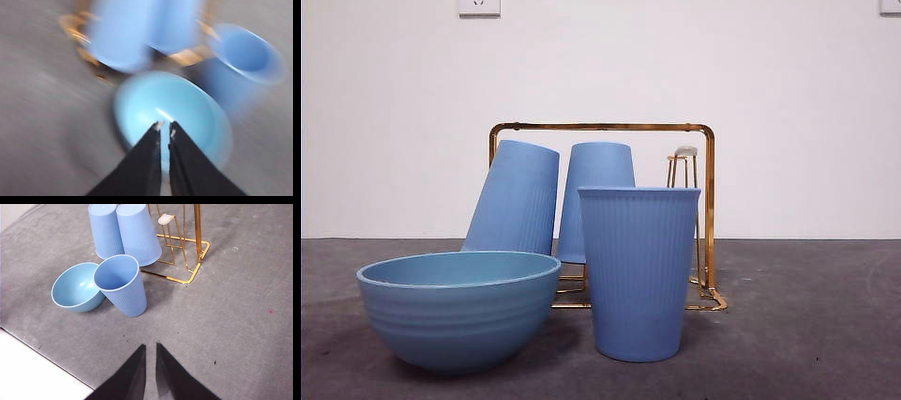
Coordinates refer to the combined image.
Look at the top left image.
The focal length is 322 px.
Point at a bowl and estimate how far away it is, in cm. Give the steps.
Pixel: (196, 112)
Edges: (118, 89), (227, 159)
Apparent size = √((227 - 118)² + (159 - 89)²) = 130 px
Physical size ≈ 16.9 cm
Depth = focal length · physical size / apparent size = 322 · 16.9 / 130 = 41.9 cm
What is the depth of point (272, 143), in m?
0.439
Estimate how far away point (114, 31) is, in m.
0.380
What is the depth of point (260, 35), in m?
0.606
